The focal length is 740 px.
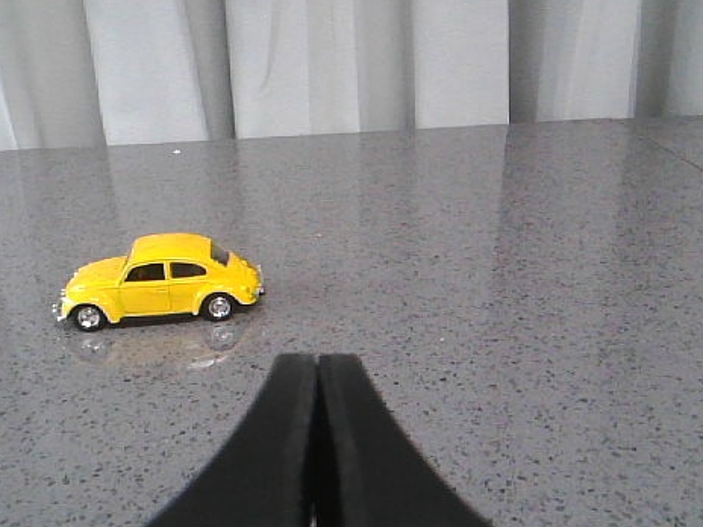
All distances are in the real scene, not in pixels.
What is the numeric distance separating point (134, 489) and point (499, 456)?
0.463 ft

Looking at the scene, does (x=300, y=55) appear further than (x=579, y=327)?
Yes

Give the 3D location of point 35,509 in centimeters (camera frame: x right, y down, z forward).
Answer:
(-11.6, 9.0, 27.6)

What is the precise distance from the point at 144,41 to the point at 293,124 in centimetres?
16.3

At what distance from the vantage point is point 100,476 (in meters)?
0.292

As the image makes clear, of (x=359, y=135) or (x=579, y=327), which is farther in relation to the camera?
(x=359, y=135)

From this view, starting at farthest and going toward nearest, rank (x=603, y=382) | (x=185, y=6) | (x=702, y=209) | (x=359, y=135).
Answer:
(x=359, y=135), (x=185, y=6), (x=702, y=209), (x=603, y=382)

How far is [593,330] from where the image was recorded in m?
0.388

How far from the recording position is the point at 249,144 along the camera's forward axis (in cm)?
72.3

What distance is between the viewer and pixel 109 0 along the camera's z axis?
2.217 ft

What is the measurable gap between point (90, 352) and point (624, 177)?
43.1 cm

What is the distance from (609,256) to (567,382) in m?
0.149

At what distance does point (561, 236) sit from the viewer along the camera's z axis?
49.8cm

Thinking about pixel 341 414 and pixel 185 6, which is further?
pixel 185 6

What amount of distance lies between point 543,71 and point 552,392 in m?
0.492

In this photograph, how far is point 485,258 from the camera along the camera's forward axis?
1.542ft

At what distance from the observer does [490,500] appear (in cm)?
27.9

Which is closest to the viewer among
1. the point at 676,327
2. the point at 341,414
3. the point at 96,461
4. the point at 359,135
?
the point at 341,414

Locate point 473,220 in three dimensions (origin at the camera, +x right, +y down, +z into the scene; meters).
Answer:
(0.086, -0.031, 0.528)

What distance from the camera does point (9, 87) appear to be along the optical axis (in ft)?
2.320

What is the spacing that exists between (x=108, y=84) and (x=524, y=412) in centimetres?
55.1

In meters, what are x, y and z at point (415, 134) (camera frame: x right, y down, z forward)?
(0.064, -0.129, 0.738)

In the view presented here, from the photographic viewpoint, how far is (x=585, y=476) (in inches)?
11.42
